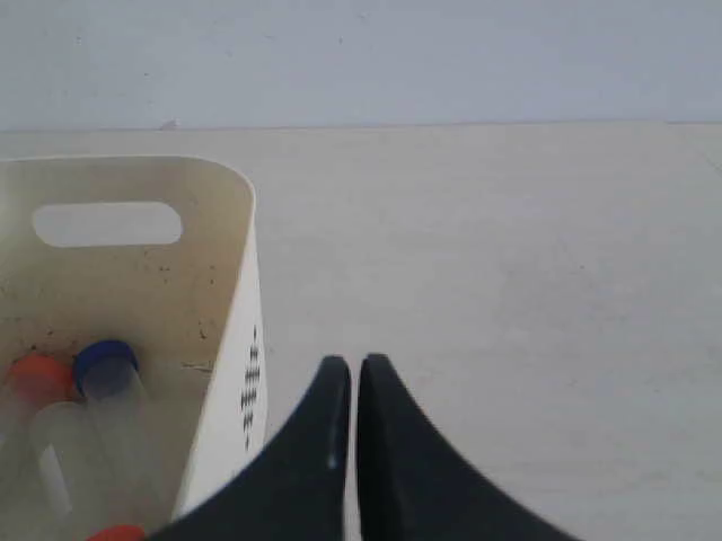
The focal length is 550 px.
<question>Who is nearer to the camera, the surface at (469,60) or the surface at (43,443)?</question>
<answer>surface at (43,443)</answer>
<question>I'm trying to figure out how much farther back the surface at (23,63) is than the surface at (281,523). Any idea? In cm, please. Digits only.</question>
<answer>55.5</answer>
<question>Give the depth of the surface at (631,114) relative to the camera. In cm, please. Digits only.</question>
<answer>65.5</answer>
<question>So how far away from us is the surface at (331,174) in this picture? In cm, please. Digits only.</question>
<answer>56.8</answer>
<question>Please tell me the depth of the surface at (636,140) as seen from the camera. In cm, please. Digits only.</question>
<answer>62.0</answer>
